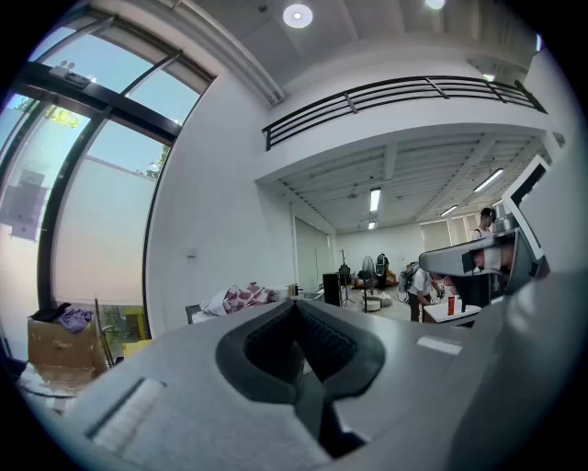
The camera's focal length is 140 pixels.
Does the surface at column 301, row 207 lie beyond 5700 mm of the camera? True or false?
False.
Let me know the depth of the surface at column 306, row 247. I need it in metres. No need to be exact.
That's 3.57 m.
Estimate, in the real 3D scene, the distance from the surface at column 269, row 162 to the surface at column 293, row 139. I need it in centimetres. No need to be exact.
Estimated: 46 cm.
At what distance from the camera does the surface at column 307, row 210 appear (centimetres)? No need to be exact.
I'd say 343 cm.
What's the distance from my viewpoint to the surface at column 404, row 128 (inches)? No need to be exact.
I'd say 39 in.
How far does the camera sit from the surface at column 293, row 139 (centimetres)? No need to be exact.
Close to 168 cm.
